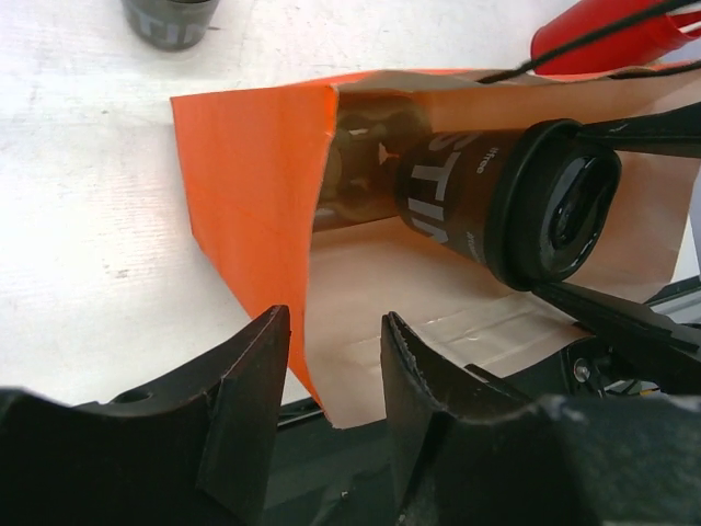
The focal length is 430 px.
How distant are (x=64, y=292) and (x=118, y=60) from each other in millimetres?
190

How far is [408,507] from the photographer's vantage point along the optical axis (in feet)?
0.27

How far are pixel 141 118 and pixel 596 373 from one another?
597mm

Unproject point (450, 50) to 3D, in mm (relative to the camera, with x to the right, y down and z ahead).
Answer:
(120, -252, 498)

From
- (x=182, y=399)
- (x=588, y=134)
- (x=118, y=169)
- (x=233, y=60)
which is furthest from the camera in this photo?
(x=233, y=60)

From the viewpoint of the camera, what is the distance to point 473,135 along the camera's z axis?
228 mm

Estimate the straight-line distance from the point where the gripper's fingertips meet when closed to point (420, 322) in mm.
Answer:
103

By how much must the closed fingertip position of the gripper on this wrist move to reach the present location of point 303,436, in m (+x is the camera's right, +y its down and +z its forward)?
(-0.035, 0.136, 0.241)

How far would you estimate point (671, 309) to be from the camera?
0.65 m

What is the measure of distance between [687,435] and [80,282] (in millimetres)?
372

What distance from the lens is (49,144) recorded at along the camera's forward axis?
1.058 feet

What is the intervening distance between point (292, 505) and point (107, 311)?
23.0 cm

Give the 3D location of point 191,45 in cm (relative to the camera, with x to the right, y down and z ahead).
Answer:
(-13.3, -18.8, 36.0)

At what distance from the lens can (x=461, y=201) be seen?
0.21 m

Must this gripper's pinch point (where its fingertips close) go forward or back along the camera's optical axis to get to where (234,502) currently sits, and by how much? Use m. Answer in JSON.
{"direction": "back", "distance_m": 0.065}

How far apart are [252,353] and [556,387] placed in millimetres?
536

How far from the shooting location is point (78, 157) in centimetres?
33.0

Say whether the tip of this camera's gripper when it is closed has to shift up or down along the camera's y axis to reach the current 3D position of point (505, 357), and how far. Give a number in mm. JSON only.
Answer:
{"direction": "down", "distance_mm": 27}

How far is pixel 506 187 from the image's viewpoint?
191mm

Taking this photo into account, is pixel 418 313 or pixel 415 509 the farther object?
pixel 418 313

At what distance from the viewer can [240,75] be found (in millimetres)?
390

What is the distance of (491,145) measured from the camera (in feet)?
0.68

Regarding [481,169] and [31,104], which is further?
[31,104]

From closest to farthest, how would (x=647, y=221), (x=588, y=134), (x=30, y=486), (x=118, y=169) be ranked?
(x=30, y=486)
(x=588, y=134)
(x=647, y=221)
(x=118, y=169)

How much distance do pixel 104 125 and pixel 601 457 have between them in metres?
0.40

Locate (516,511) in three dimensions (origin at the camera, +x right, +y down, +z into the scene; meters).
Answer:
(0.015, 0.022, 0.038)

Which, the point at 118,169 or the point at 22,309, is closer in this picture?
the point at 22,309
